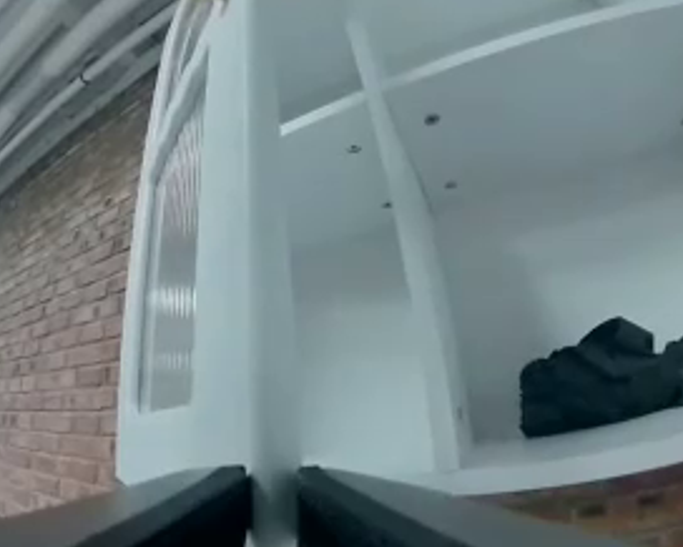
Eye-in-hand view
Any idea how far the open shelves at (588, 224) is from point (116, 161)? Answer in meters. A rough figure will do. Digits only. 1.24
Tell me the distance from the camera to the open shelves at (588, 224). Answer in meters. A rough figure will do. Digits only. 0.45
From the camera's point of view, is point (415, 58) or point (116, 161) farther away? point (116, 161)
